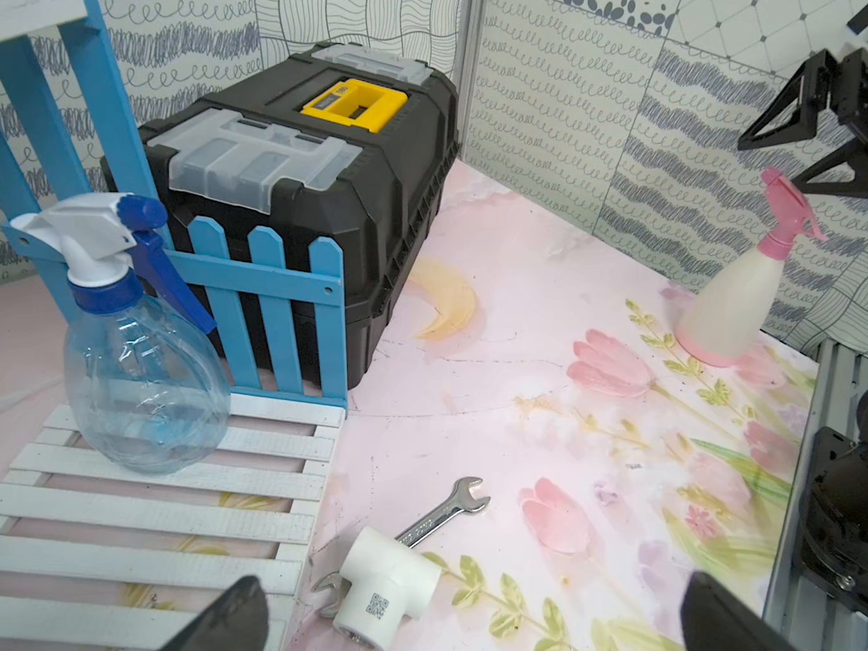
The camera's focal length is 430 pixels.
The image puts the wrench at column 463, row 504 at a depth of 35.5 centimeters.
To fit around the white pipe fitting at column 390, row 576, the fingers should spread 5.9 centimeters.
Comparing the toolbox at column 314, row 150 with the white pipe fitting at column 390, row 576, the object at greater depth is the toolbox.
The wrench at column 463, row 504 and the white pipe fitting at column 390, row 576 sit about 9.2 centimeters from each other.
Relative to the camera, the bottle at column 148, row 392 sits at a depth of 26.8 centimeters.
